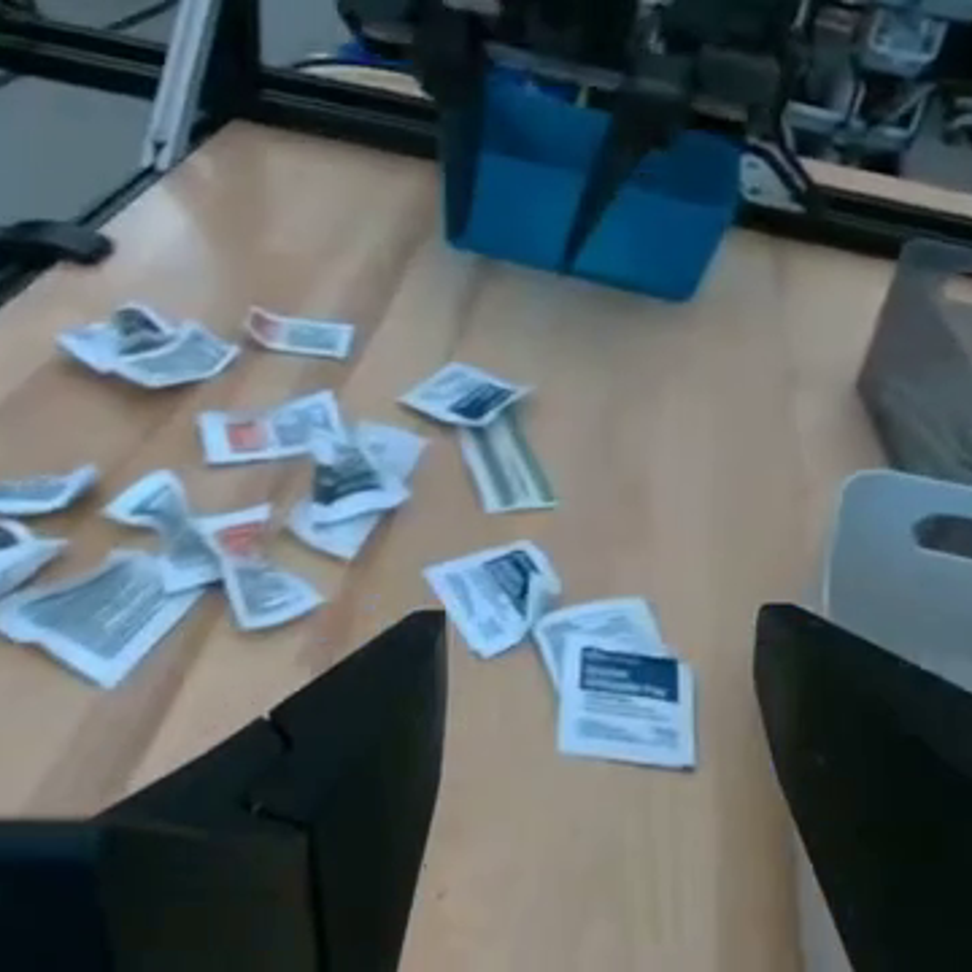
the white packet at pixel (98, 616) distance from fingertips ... 25.9 centimeters.
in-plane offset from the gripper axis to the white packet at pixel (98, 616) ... 16.0 centimeters to the left, 9.7 centimeters down.
